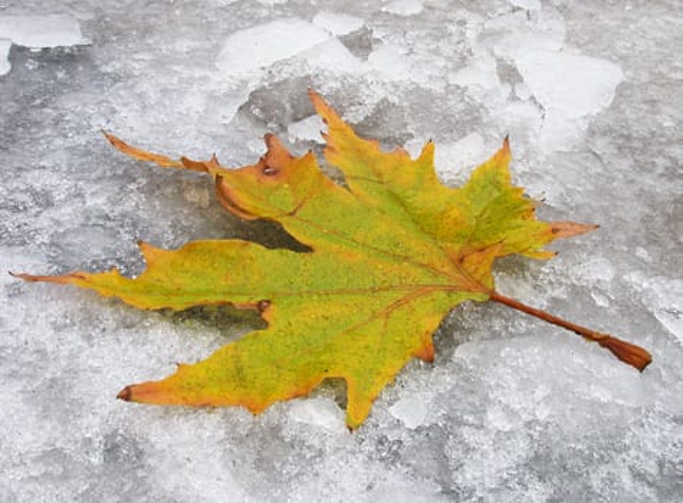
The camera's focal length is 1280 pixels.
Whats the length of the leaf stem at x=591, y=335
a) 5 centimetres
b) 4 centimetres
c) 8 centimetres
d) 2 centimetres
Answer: a)
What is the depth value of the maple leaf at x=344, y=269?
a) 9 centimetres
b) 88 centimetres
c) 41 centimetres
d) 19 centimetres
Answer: c)
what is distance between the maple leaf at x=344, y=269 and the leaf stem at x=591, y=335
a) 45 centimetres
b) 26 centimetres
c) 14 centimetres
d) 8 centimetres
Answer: d)
